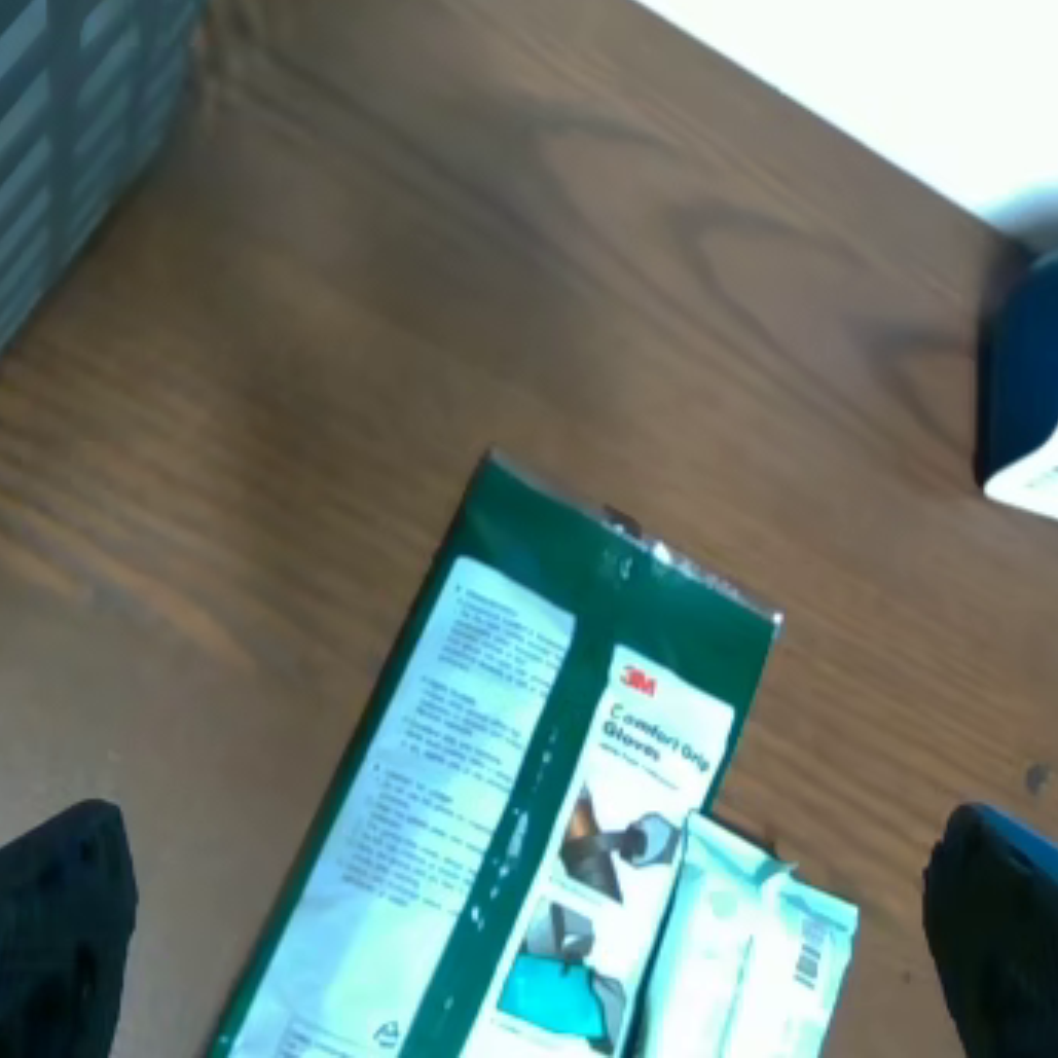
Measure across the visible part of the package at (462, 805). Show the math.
Actual size ≈ 13.0 cm
Opposite edges: (347, 753), (667, 900)
Apparent size = sqrt((667 - 347)^2 + (900 - 753)^2) = 352 px
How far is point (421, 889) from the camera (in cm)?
33.2
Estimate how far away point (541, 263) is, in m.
0.42
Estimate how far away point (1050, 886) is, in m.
0.07
